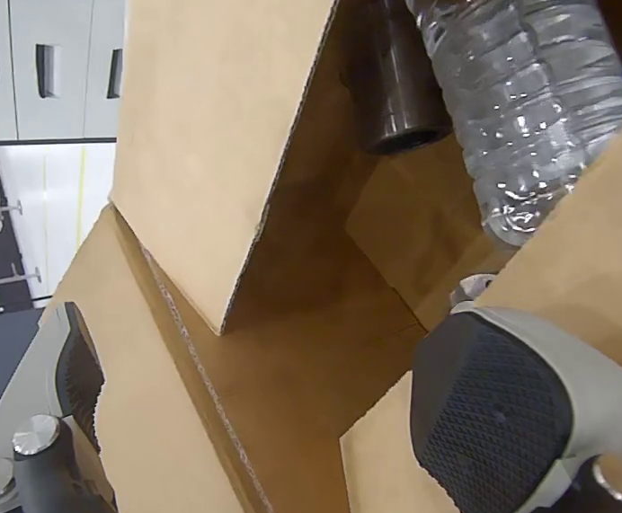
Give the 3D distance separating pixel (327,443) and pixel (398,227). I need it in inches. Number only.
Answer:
5.8
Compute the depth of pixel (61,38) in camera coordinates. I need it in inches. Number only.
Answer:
28.2
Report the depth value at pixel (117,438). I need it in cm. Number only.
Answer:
24.1
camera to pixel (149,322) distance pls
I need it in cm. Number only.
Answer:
22.8
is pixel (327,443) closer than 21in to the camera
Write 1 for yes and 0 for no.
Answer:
1
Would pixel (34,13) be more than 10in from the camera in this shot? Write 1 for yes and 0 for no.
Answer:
1
